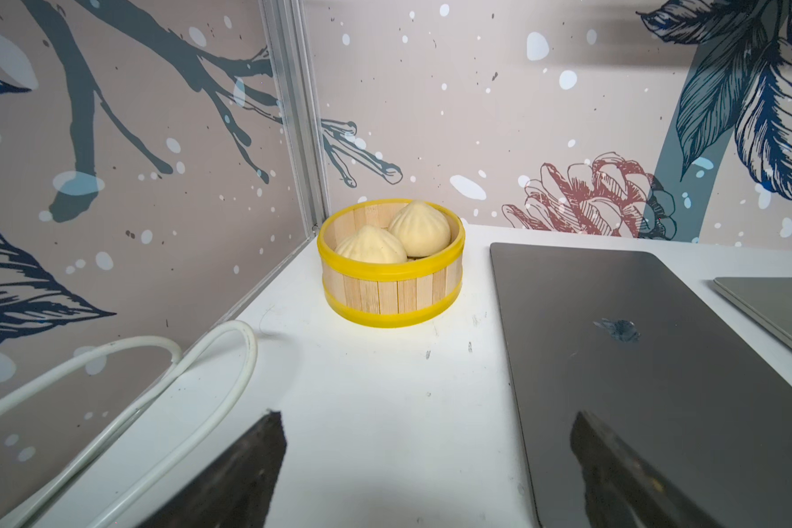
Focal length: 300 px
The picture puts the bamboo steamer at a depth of 28 cm.
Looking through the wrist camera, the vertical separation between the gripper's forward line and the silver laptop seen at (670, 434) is 10 cm down.
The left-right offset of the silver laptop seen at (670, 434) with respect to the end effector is 16 cm to the right.
